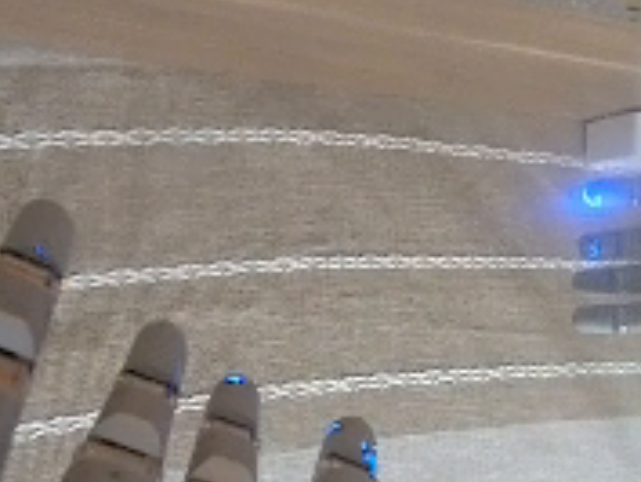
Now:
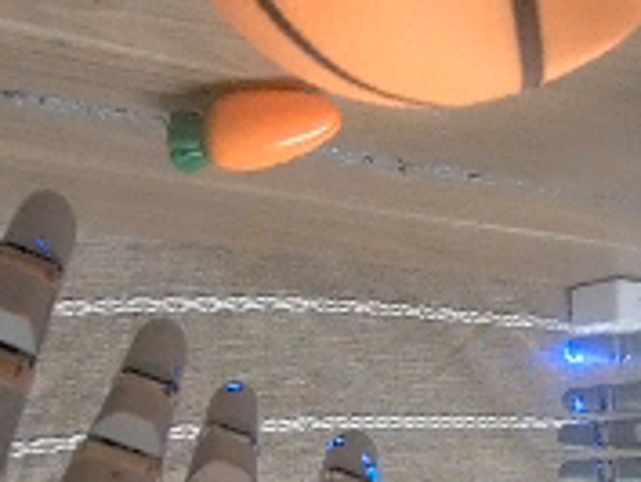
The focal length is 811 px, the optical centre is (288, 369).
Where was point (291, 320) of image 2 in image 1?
[297, 154]
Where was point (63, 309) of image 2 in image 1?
[58, 140]
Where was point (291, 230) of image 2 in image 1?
[299, 52]
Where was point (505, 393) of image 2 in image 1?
[515, 233]
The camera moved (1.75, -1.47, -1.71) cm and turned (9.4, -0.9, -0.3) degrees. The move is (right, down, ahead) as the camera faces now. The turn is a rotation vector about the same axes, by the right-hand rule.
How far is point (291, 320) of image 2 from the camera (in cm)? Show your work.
Same point in image 1: (297, 154)
Lens distortion: small, but non-square pixels can throw off triangulation
Estimated depth ≈ 77.9 cm
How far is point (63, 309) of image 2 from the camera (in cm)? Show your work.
Same point in image 1: (58, 140)
Lens distortion: small, but non-square pixels can throw off triangulation
Estimated depth ≈ 69.2 cm
